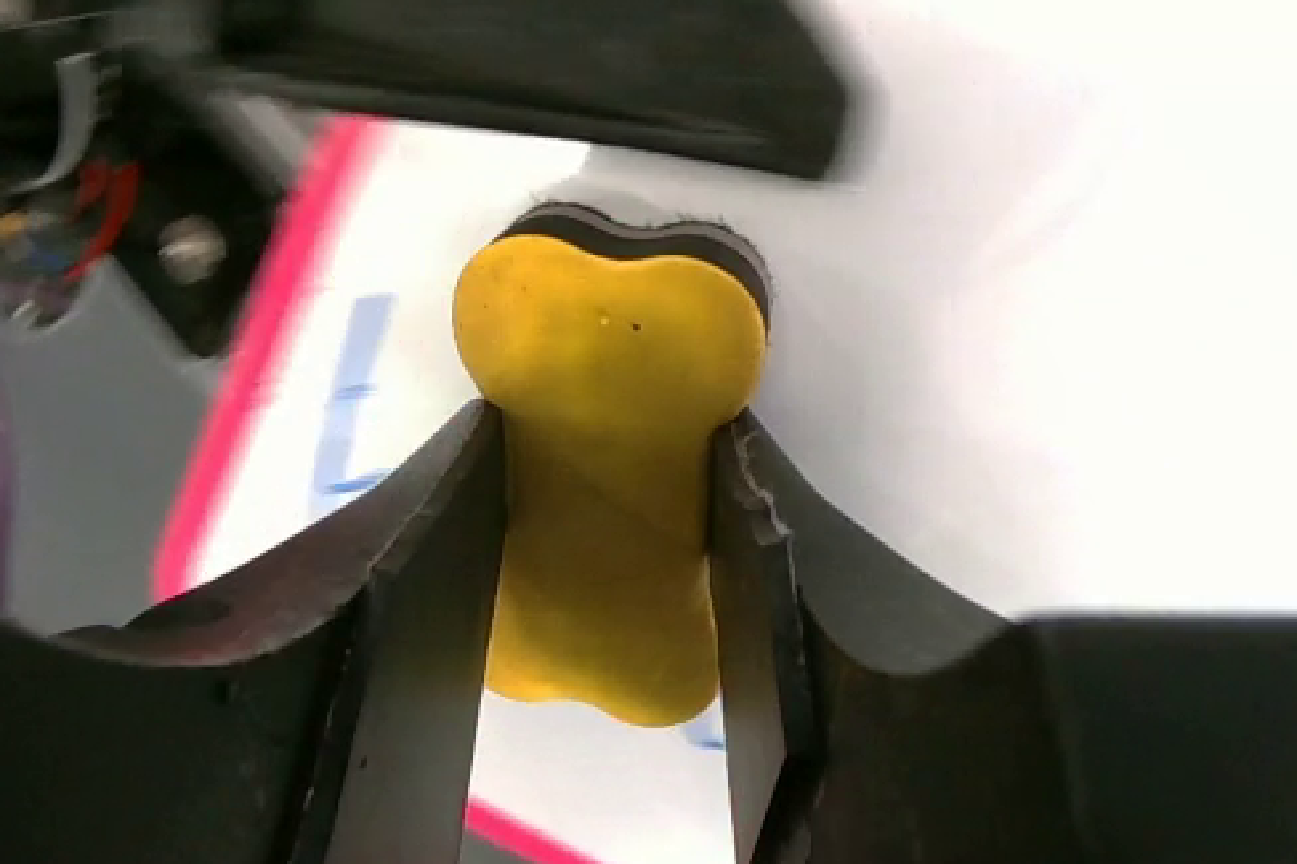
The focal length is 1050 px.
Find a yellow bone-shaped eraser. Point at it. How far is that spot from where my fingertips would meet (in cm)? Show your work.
Where the fingertips would meet: pixel (610, 430), depth ≈ 14.9 cm
Yellow bone-shaped eraser: pixel (604, 461), depth ≈ 13.7 cm
Forward = object depth − fingertip depth = 13.7 − 14.9 = -1.2 cm
Right of the fingertips ≈ 0.0 cm
Down from the fingertips ≈ 0.3 cm
Distance = √(forward² + right² + down²) = √((-1.2)² + 0.0² + 0.3²) = 1.2 cm
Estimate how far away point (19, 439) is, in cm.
39.2
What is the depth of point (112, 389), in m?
0.364
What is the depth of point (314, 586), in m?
0.084
